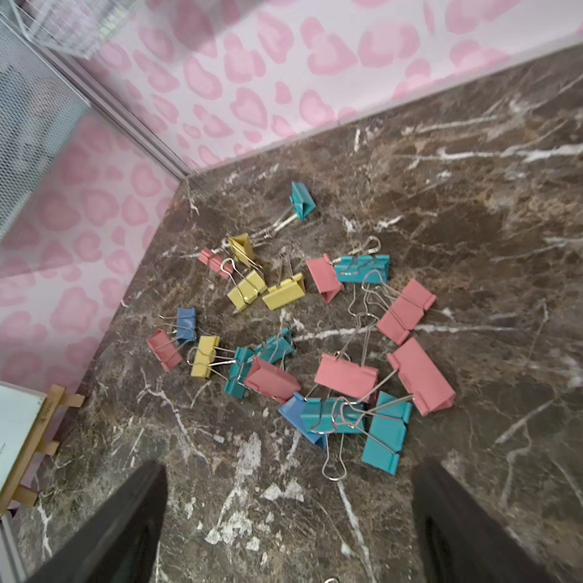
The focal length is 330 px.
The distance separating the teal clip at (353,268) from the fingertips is 24 centimeters.
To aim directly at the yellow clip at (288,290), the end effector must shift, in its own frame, down.
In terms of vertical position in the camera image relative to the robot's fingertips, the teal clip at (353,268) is further up.
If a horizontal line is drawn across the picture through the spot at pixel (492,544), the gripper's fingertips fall above it.
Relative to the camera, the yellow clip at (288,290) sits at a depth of 38 centimeters.
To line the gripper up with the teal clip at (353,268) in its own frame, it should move 7 centimeters right and 3 centimeters down.
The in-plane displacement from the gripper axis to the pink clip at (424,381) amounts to 11 centimeters right and 8 centimeters down.
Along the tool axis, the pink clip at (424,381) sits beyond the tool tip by 13 centimeters.
